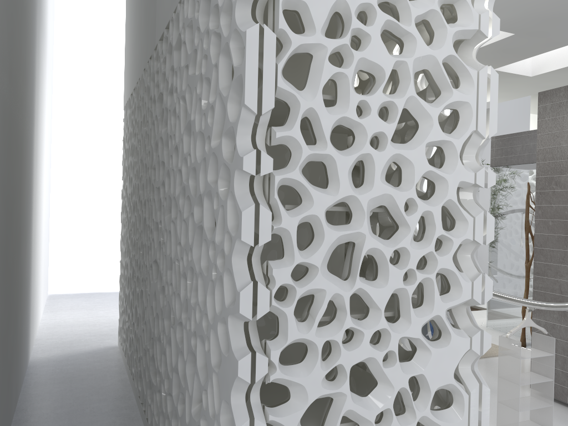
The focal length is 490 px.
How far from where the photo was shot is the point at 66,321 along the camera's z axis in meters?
7.72

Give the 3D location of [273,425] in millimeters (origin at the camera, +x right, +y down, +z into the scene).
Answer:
(-47, 930, 2151)

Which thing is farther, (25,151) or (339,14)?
(25,151)

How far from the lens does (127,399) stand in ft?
15.3

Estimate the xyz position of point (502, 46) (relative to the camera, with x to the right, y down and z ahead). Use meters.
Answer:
(2.80, -2.14, 6.31)

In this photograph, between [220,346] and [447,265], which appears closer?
[220,346]

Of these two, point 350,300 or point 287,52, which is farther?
point 350,300

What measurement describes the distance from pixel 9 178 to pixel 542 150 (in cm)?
454

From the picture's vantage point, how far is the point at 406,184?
2160mm

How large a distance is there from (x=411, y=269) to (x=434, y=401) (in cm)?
87

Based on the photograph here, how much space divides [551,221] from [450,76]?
2693mm

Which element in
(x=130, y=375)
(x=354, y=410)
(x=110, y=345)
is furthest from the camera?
(x=110, y=345)

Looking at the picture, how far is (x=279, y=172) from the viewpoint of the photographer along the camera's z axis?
75.7 inches

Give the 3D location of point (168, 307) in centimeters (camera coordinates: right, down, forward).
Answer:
(-76, 62, 324)

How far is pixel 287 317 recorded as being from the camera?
1.91 meters

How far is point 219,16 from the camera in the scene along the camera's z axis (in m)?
2.18

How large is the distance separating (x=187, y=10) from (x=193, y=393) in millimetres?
2153

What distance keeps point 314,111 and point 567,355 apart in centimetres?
373

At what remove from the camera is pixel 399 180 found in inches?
88.8

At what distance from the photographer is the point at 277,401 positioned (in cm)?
243

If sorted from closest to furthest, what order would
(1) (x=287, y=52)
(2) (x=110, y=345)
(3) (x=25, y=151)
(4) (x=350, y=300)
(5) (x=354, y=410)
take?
(1) (x=287, y=52) < (5) (x=354, y=410) < (4) (x=350, y=300) < (3) (x=25, y=151) < (2) (x=110, y=345)

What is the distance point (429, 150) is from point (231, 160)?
1.23 m

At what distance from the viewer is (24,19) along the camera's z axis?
4.38m
